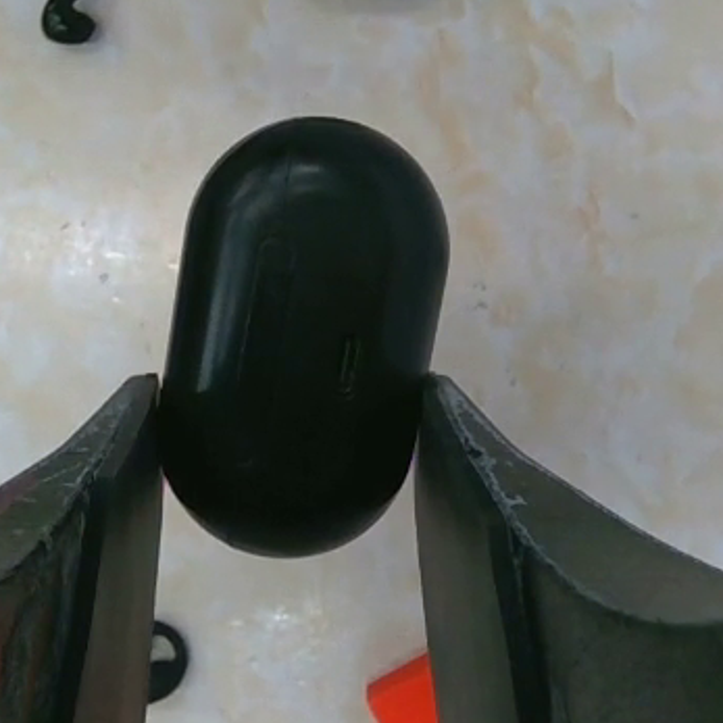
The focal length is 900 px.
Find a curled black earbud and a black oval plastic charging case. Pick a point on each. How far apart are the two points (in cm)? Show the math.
Curled black earbud: pixel (69, 28), depth ≈ 31.0 cm
Black oval plastic charging case: pixel (315, 232), depth ≈ 12.8 cm
Gap across the image ≈ 11.7 cm
Depth gap = 31.0 - 12.8 = 18.2 cm
Distance = √(gap across the image² + depth gap²) = √(11.7² + 18.2²) = 21.6 cm
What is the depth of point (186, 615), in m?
0.305
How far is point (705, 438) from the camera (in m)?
0.305
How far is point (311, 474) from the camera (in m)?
0.130
